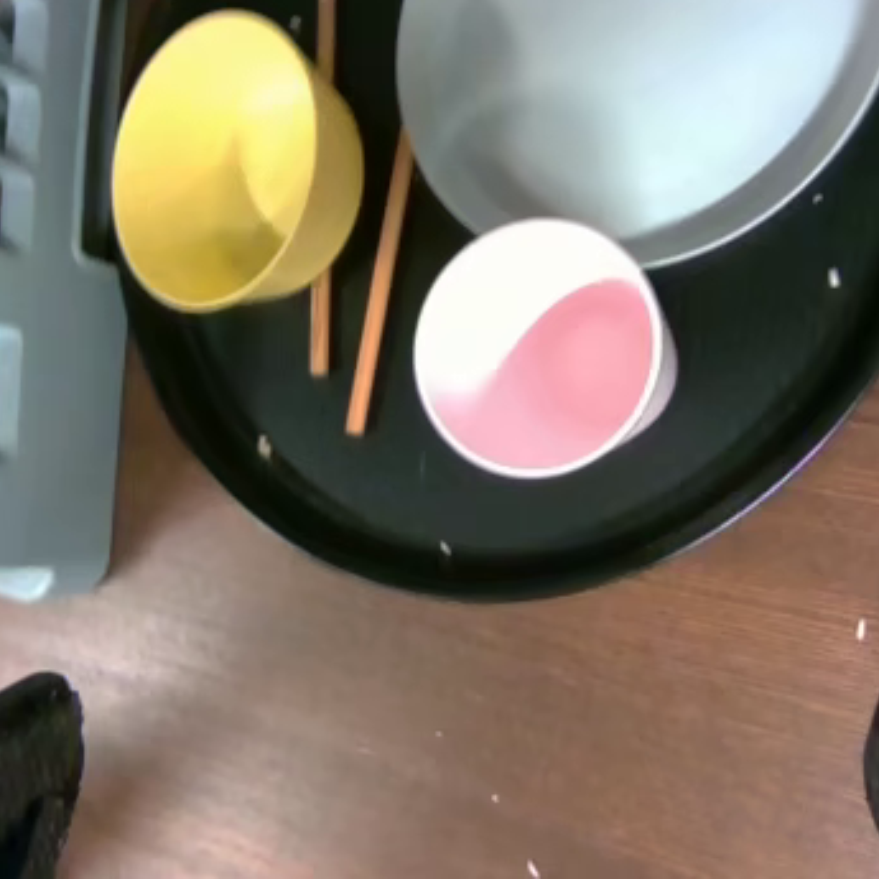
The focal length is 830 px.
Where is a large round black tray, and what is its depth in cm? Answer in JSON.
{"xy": [444, 531], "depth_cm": 35.0}
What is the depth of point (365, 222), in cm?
36.6
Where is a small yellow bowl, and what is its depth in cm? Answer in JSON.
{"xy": [235, 149], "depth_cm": 39.1}
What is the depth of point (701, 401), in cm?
30.8
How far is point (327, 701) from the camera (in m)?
0.378
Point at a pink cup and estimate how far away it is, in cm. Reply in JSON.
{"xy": [541, 335], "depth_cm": 27.8}
